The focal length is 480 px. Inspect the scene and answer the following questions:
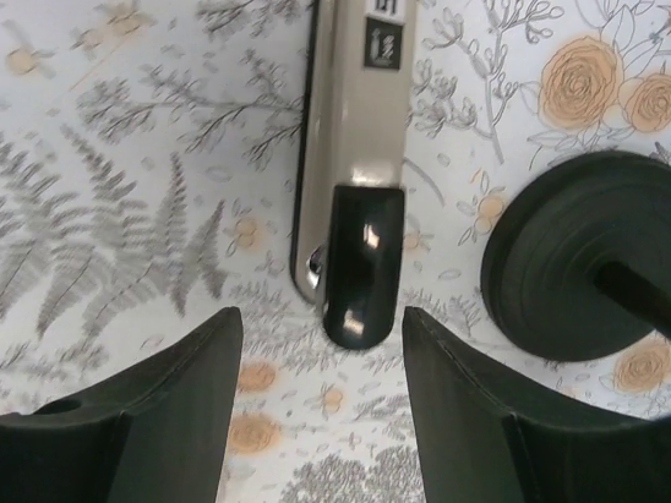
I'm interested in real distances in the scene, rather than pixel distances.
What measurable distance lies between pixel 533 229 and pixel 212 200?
5.81 inches

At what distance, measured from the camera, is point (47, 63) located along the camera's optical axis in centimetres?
17.8

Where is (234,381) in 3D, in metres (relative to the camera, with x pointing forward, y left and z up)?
(0.138, 0.029, -0.038)

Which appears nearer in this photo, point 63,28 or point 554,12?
point 63,28

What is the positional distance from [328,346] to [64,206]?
140 mm

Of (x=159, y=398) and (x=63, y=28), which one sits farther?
(x=63, y=28)

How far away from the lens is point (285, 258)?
22.6cm

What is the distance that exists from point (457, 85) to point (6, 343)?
23.7 cm

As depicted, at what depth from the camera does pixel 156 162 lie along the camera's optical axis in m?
0.20

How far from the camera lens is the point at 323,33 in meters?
0.18

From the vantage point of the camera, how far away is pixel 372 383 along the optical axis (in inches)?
10.42

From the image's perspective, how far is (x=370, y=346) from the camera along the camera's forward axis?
0.584ft

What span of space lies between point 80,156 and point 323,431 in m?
0.19

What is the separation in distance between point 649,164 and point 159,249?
0.746ft

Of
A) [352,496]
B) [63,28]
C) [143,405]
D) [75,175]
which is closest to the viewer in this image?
[143,405]

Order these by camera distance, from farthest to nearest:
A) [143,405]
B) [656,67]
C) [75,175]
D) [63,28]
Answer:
[656,67] > [75,175] > [63,28] > [143,405]

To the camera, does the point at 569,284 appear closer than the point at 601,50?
No

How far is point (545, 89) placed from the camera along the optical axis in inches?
8.45

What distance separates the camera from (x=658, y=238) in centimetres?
23.3

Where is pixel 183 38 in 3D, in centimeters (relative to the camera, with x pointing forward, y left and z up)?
(18.3, 5.9, 8.2)

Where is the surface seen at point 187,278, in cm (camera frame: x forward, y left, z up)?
(22.2, 6.9, -1.3)

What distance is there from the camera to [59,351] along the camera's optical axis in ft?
0.74

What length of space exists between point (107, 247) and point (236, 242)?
0.186 ft
